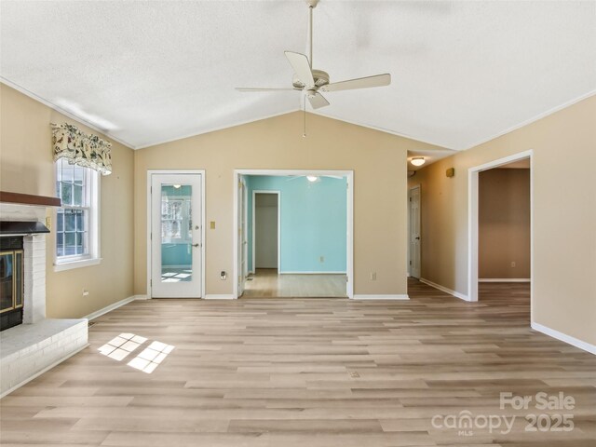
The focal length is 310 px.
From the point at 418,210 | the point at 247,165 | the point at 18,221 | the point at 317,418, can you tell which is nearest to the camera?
the point at 317,418

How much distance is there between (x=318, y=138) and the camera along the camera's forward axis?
5.42m

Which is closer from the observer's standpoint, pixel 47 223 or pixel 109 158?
pixel 47 223

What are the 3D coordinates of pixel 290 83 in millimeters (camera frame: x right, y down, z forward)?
(-111, -1963, 4281)

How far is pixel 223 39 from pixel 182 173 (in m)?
2.86

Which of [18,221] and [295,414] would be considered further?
[18,221]

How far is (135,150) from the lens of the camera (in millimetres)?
5363

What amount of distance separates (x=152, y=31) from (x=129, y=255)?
3.76 m

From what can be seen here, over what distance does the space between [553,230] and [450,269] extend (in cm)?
246

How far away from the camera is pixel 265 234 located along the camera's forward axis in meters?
9.05

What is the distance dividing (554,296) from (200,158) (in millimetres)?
5420

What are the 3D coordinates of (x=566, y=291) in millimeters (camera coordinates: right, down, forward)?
(2983, 750, 3395)

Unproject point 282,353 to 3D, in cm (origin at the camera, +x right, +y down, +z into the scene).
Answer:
(-15, 130, 305)

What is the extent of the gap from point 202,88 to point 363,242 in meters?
3.48

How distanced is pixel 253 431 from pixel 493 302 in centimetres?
488

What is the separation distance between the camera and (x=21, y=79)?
2.93m

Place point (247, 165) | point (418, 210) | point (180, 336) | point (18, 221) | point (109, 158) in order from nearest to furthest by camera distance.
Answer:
point (18, 221), point (180, 336), point (109, 158), point (247, 165), point (418, 210)

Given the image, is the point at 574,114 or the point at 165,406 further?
the point at 574,114

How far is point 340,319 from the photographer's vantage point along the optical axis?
13.7 feet

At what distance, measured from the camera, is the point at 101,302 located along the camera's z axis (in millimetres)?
4449

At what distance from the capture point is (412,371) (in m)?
2.68

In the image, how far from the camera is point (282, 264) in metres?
8.04

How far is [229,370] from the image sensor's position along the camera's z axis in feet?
8.82
